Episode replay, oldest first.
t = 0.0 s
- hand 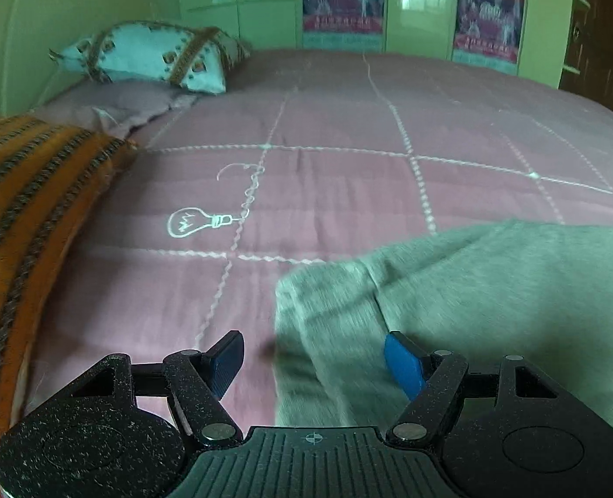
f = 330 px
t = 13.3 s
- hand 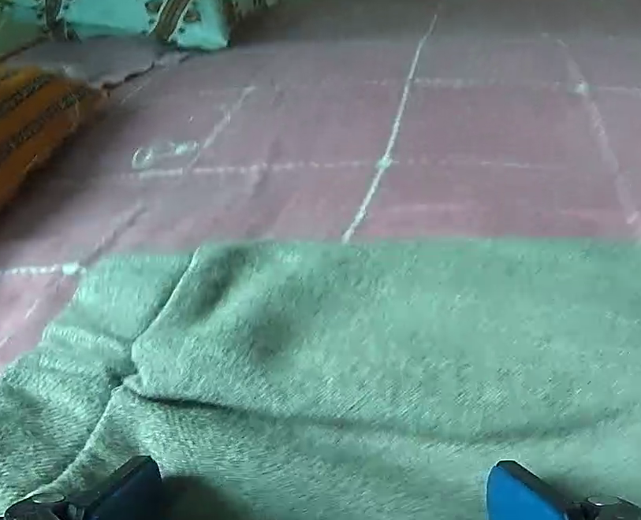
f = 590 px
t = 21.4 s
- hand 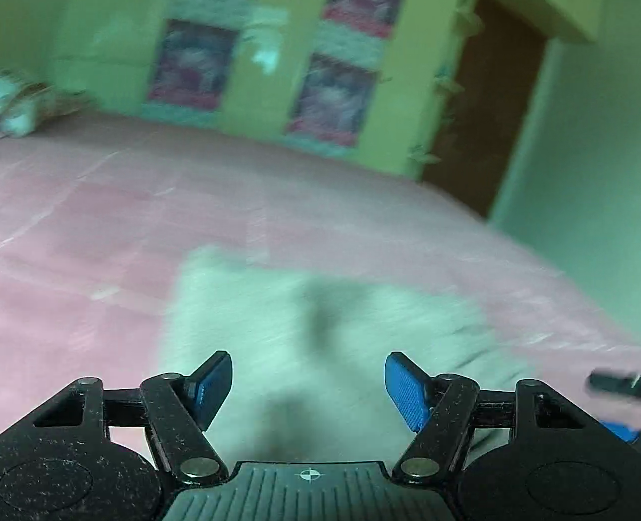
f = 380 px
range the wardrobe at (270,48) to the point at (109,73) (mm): 841
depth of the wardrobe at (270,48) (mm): 1658
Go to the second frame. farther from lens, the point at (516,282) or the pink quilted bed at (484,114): pink quilted bed at (484,114)
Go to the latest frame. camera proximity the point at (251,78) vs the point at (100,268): point at (100,268)
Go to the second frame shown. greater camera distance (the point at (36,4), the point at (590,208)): point at (36,4)
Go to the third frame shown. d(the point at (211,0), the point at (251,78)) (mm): 484
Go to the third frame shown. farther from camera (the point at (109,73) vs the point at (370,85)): point at (370,85)
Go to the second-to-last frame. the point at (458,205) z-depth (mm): 319
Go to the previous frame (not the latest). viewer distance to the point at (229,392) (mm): 163
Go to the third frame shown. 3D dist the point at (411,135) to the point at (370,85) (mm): 385
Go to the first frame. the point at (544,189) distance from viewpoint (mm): 254
